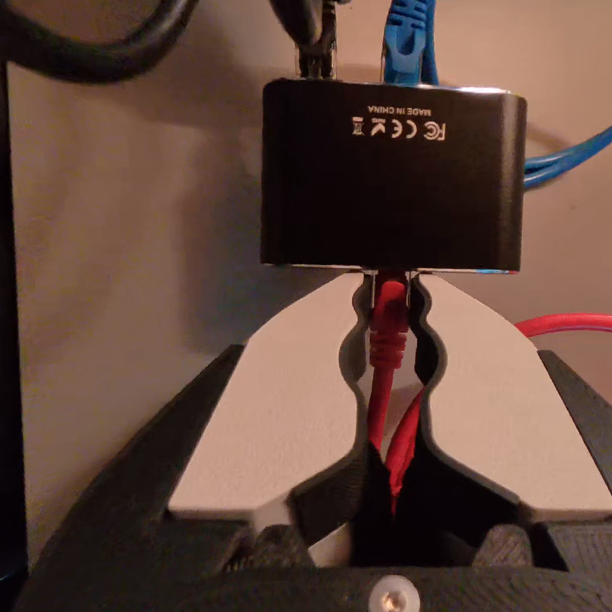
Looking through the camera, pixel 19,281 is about 5.9 in away.
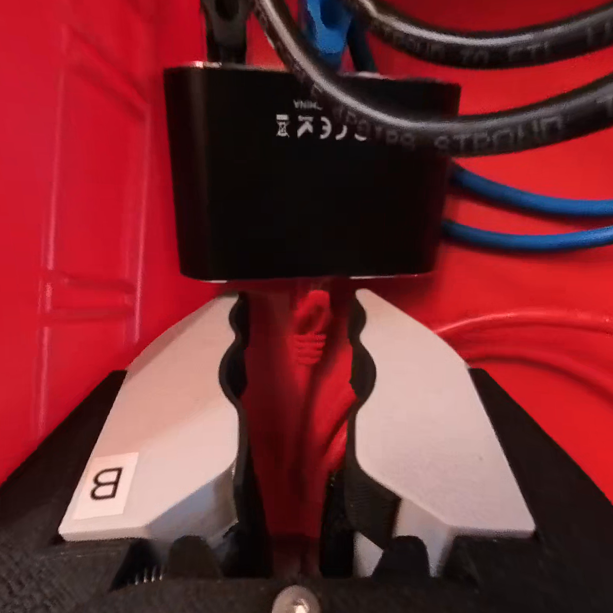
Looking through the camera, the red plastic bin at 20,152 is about 2.7 in away.
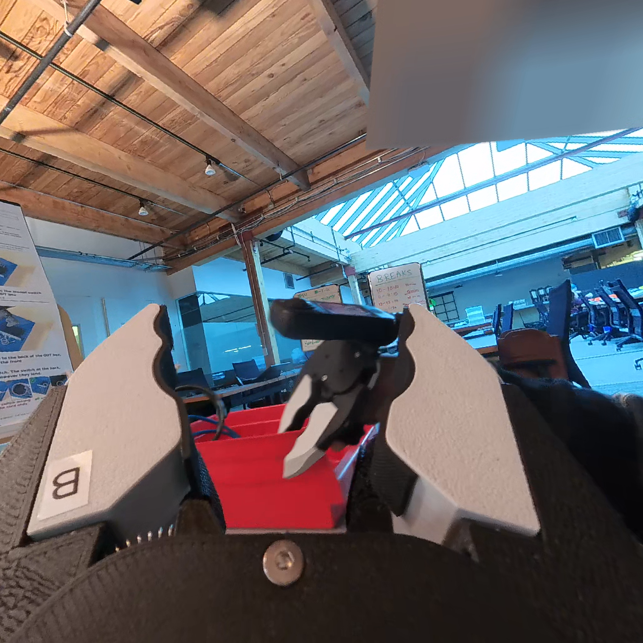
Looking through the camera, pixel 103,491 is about 2.3 in away.
